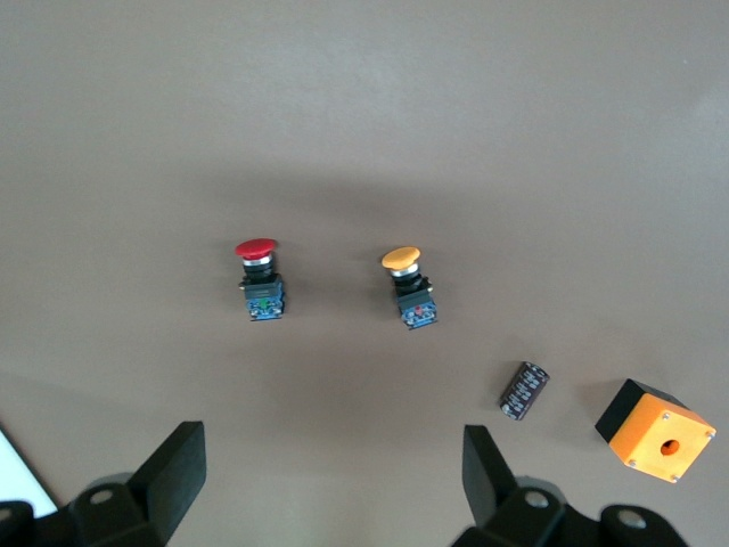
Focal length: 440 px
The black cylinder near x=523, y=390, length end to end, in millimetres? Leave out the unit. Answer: 65
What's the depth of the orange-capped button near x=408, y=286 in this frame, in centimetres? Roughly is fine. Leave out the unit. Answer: 44
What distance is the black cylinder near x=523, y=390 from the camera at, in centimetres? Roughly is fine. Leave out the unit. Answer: 49
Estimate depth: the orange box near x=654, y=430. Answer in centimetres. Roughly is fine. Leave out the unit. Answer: 46
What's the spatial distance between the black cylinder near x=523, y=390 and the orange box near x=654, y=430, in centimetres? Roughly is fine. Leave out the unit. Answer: 14
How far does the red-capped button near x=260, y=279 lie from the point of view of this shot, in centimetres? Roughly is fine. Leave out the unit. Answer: 44
